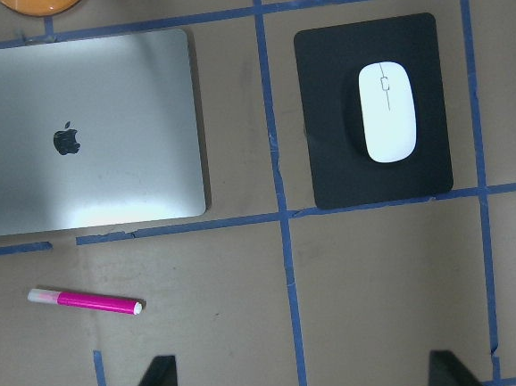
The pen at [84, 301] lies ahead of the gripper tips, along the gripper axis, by 33 cm.
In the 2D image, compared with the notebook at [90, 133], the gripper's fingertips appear lower.
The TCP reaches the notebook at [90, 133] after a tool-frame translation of 22 cm to the left, 11 cm up and 34 cm forward.
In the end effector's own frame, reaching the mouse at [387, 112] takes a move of 12 cm to the right, 14 cm up and 32 cm forward.
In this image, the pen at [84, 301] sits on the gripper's left.
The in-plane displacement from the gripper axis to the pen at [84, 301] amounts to 24 cm to the left and 9 cm down.
